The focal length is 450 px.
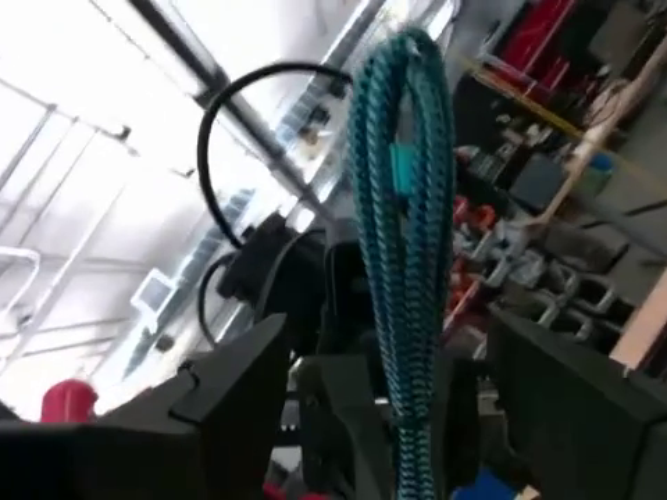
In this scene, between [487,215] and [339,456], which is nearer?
[339,456]

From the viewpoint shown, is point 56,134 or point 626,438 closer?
point 626,438

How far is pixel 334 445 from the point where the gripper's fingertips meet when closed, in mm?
90

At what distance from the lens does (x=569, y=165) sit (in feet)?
7.07

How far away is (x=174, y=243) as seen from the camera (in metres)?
4.11

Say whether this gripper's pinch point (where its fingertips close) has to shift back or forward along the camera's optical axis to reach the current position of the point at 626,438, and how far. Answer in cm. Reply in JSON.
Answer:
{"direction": "back", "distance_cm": 4.9}

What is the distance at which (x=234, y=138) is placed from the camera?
325.7 centimetres

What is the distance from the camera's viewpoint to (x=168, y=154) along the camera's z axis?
3.36 meters

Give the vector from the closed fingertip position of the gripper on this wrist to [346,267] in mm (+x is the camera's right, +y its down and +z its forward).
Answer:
(-6, -11, 113)

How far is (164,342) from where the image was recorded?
13.539ft

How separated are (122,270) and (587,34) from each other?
12.379 ft

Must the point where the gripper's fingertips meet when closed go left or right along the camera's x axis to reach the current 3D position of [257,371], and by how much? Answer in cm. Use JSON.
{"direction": "left", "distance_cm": 2.6}

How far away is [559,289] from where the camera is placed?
6.993 ft

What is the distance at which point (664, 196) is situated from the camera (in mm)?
2765

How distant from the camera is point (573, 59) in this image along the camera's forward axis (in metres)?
3.01

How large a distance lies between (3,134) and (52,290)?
3.930 feet

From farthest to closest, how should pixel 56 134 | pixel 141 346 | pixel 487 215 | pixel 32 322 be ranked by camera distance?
pixel 141 346, pixel 32 322, pixel 56 134, pixel 487 215

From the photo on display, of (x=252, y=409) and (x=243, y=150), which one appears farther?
(x=243, y=150)

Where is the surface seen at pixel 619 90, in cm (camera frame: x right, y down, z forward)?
(136.4, -75.9, 210.8)

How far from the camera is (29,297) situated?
3079 mm

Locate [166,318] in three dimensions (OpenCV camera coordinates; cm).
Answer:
(-146.0, 60.2, 393.7)

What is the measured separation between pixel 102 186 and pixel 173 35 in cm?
143.7

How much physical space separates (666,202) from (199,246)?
3.44 metres

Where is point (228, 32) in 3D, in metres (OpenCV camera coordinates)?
(-0.696, -1.444, 2.994)

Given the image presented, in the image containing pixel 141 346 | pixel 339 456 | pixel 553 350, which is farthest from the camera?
pixel 141 346

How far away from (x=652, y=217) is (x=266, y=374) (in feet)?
11.03

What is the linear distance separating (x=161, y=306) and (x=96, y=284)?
524mm
